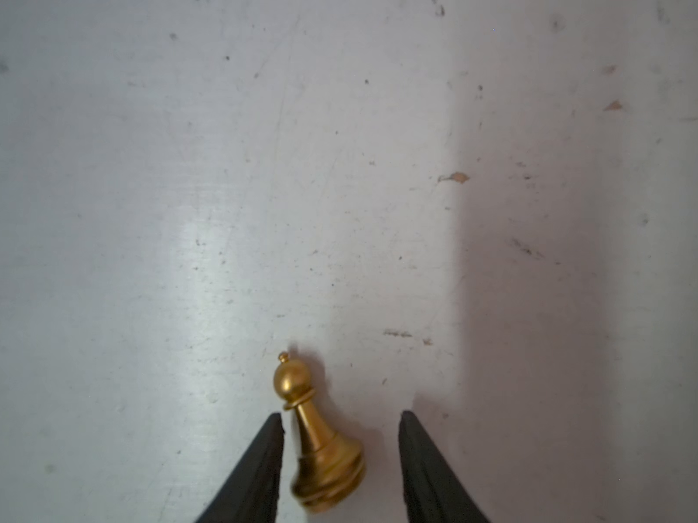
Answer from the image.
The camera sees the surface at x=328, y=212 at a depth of 11cm.
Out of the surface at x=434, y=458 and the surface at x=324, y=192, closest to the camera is the surface at x=434, y=458.
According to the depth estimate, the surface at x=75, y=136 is 10cm from the camera.
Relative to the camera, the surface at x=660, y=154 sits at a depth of 11cm.
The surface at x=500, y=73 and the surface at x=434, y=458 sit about 12cm from each other.
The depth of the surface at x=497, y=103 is 11cm.
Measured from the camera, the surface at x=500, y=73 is 11cm away.
